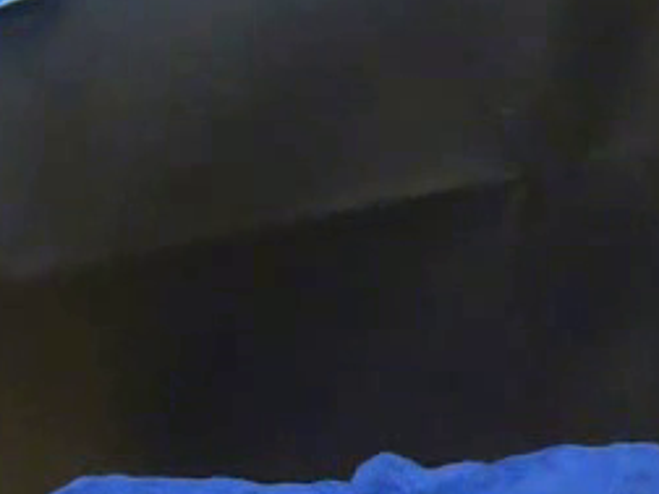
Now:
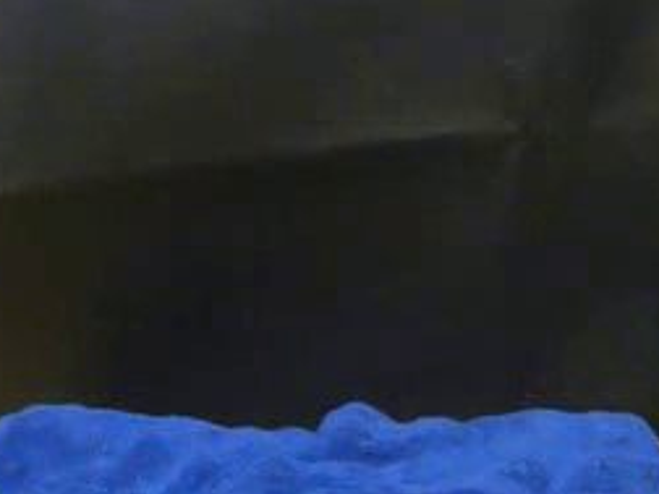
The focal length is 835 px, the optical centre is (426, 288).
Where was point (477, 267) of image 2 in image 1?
[491, 312]
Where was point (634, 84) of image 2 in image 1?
[628, 119]
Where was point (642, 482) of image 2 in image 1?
out of view
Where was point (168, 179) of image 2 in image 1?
[184, 249]
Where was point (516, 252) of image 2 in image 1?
[528, 293]
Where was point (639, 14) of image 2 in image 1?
[625, 47]
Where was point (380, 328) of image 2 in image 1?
[404, 376]
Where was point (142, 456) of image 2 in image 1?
out of view
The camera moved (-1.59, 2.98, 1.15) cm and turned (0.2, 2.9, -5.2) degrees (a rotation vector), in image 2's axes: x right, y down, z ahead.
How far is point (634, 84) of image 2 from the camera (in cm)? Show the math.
Match in image 1: (628, 119)
Lens distortion: too large to triangulate
Depth ≈ 41.4 cm
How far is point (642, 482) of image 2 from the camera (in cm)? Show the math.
Match in image 1: out of view, so can't triangulate
Depth ≈ 34.1 cm
